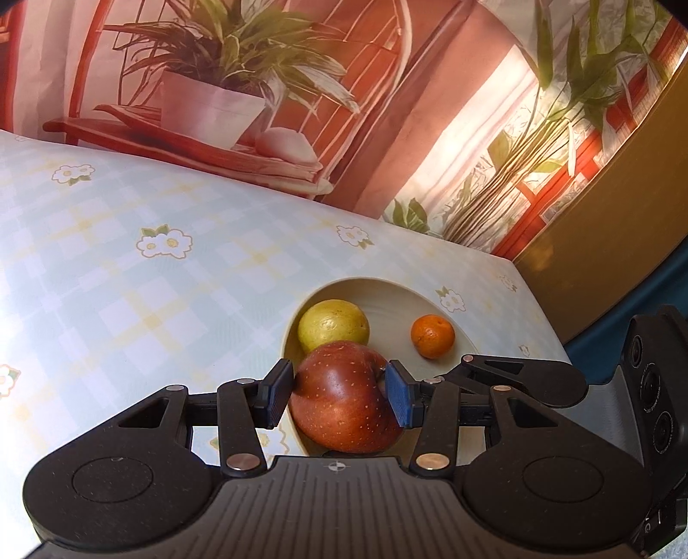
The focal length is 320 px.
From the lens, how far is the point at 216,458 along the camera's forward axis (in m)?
0.152

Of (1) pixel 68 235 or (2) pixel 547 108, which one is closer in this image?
(1) pixel 68 235

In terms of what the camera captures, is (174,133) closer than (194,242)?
No

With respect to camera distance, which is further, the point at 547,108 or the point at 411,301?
the point at 547,108

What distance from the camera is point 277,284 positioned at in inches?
10.07

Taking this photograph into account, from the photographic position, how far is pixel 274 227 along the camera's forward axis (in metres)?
0.299

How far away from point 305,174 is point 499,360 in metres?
0.368

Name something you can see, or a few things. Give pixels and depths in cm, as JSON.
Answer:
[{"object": "small orange", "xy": [432, 335], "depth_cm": 25.7}, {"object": "yellow-green fruit", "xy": [332, 324], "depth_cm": 19.5}, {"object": "red apple", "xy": [345, 398], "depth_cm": 13.2}, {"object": "plate", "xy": [386, 296], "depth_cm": 27.7}]

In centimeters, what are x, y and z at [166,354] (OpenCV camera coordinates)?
(-10.5, 3.8, 17.6)

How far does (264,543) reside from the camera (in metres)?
0.038

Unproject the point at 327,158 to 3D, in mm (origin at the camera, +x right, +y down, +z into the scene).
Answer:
(-15, -190, 432)

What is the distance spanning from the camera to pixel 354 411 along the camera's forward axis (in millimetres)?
130

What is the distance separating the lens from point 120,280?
0.187 m

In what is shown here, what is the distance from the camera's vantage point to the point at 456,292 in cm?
38.2

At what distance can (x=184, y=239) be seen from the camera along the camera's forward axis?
237 millimetres

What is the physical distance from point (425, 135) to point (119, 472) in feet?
1.650

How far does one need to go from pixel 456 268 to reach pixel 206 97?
15.84 inches

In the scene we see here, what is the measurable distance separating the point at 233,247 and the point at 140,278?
8.5 cm
